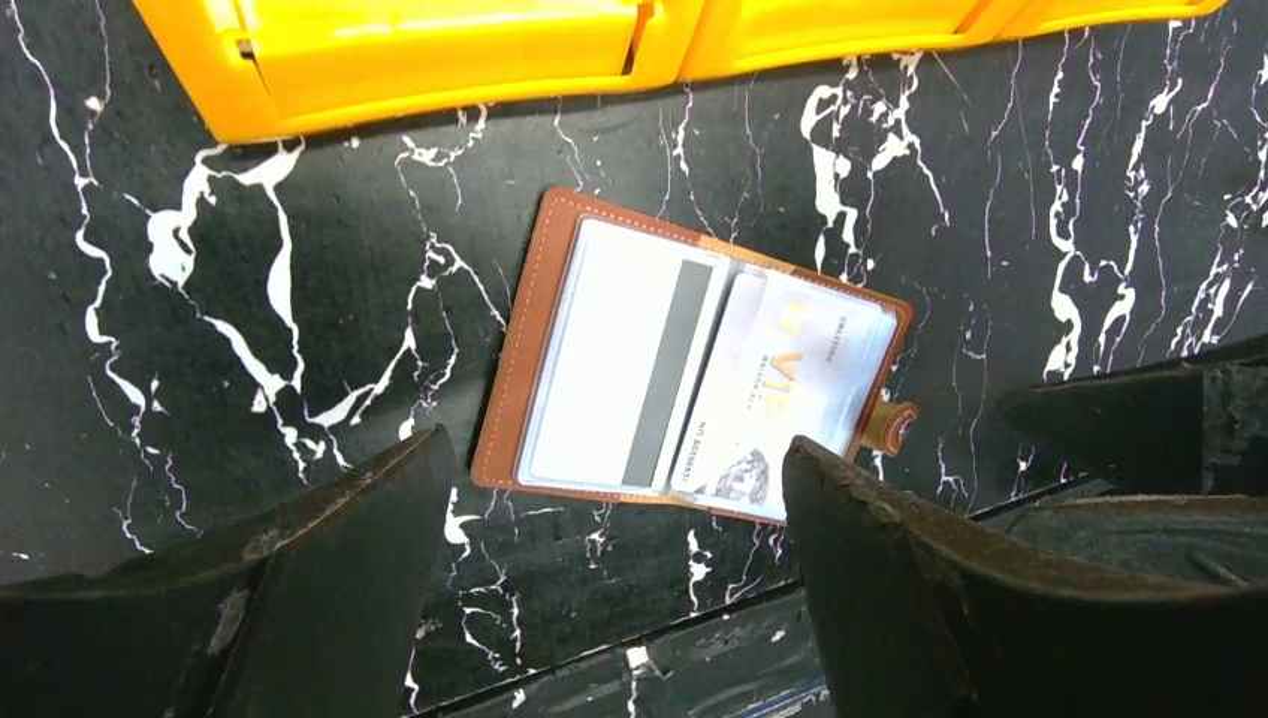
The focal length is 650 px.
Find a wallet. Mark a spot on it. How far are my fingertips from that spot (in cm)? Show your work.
Where the fingertips would meet: pixel (612, 442), depth ≈ 14.9 cm
Wallet: pixel (693, 352), depth ≈ 23.7 cm
Forward = object depth − fingertip depth = 23.7 − 14.9 = 8.8 cm
Right of the fingertips ≈ 2.8 cm
Down from the fingertips ≈ -2.2 cm
Total distance = √(forward² + right² + down²) = √(8.8² + 2.8² + (-2.2)²) = 9.5 cm
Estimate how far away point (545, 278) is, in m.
0.214
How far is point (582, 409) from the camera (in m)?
0.228
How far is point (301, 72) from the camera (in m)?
0.141
